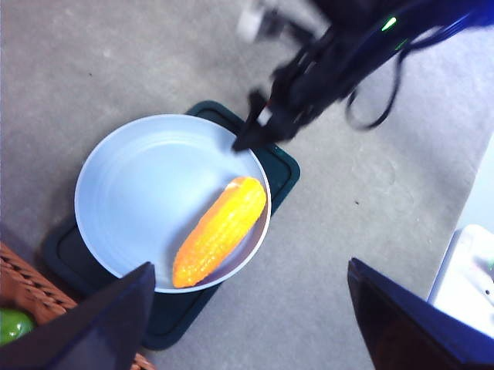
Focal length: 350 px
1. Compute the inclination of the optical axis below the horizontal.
approximately 63 degrees
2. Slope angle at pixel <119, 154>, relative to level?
approximately 47 degrees
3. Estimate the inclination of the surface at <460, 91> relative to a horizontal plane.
approximately 0 degrees
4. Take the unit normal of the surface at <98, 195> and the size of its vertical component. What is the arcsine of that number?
approximately 41 degrees
